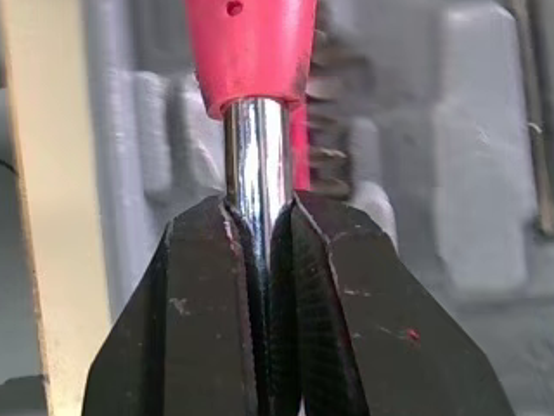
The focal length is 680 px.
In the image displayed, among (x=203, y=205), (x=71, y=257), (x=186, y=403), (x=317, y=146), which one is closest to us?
(x=186, y=403)

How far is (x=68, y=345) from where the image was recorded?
196mm

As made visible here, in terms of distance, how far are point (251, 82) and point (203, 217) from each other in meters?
0.023

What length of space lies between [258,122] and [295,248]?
19 millimetres

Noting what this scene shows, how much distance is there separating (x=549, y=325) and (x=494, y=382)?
99 millimetres

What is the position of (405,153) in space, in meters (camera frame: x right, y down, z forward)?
(0.030, -0.013, 0.159)

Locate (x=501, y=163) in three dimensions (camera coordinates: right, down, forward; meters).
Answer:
(0.049, -0.010, 0.155)

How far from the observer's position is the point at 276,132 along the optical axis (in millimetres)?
97

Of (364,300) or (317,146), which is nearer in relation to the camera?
(364,300)

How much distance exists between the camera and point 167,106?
163mm

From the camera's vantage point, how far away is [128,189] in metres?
0.166

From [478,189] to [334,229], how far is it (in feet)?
0.276

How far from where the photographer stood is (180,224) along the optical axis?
0.084m

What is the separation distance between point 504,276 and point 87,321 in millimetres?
112

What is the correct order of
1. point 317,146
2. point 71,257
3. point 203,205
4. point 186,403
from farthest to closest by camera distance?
point 71,257 > point 317,146 > point 203,205 > point 186,403

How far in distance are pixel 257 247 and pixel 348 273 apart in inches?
0.90

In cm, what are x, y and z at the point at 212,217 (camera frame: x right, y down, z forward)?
(-0.8, 0.1, 8.7)

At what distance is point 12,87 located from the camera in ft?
0.638

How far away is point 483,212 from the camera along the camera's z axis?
0.515 ft

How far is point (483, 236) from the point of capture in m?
0.158

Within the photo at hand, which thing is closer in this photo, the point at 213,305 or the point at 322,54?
the point at 213,305

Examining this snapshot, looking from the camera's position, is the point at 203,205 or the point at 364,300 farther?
the point at 203,205

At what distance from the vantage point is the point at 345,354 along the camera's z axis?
0.065m
